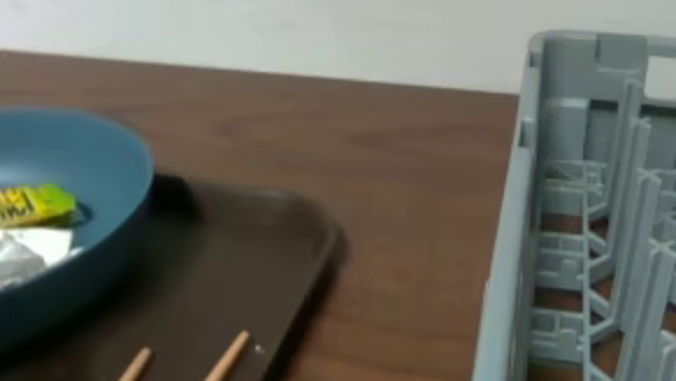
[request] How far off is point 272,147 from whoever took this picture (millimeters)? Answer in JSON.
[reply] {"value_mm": 536}
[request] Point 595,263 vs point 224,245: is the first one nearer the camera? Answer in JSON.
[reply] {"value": true}
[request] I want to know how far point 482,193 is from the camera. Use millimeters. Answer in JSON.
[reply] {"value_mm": 474}
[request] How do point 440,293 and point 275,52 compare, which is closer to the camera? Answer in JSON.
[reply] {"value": "point 440,293"}
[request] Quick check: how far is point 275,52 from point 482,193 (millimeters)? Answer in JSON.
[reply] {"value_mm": 246}
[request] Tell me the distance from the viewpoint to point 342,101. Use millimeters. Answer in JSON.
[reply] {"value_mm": 600}
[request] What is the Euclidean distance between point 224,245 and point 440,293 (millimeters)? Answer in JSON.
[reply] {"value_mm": 127}
